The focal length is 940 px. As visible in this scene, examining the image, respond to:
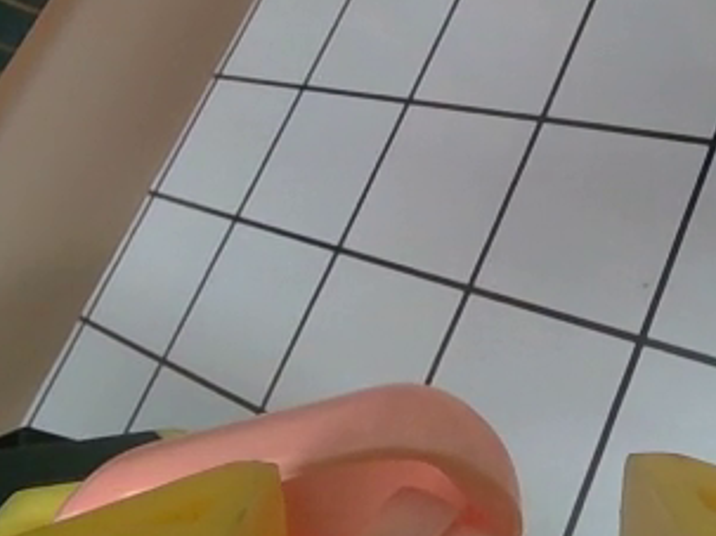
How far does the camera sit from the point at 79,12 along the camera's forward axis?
2.274 feet

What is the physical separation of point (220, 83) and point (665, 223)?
38.5 cm

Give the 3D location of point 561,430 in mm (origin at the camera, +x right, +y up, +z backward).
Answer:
(90, -71, -417)

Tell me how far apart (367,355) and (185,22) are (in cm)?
37.5

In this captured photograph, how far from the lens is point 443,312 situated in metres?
0.48

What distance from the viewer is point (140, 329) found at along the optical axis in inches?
24.92

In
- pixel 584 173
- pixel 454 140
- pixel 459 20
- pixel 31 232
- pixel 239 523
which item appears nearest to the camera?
pixel 239 523

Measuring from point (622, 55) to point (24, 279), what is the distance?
18.30 inches

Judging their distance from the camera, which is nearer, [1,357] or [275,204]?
[275,204]

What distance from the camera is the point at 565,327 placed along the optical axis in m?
0.43

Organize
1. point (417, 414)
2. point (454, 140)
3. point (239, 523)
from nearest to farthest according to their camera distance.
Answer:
point (239, 523)
point (417, 414)
point (454, 140)

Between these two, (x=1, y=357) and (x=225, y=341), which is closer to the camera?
(x=225, y=341)

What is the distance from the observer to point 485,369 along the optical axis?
17.88 inches

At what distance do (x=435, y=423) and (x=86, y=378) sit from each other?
0.57m

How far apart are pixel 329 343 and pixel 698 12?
10.39 inches

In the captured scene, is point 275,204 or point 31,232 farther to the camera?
point 31,232

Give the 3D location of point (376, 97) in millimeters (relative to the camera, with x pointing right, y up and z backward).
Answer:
(12, 107, -583)

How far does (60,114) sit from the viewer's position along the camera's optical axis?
0.70 meters

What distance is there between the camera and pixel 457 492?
4.21 inches

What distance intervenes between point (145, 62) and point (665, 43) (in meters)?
0.43

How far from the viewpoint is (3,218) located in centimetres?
69.1

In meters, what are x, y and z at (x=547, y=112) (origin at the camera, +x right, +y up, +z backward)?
(0.102, 0.084, -0.492)

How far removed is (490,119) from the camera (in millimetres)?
516
